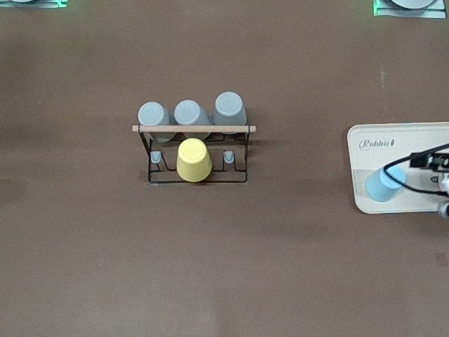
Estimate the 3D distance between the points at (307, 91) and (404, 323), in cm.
58.4
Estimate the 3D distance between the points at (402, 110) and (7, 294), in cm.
102.2
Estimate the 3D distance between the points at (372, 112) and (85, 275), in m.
0.788
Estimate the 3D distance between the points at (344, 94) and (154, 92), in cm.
48.2
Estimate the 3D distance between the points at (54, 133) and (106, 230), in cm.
28.3
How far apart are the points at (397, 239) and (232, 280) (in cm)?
38.6
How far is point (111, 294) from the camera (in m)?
1.026
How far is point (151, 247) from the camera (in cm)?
105.8
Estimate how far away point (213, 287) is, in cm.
103.2
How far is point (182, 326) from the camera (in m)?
1.002
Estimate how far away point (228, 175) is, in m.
1.111
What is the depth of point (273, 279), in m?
1.034
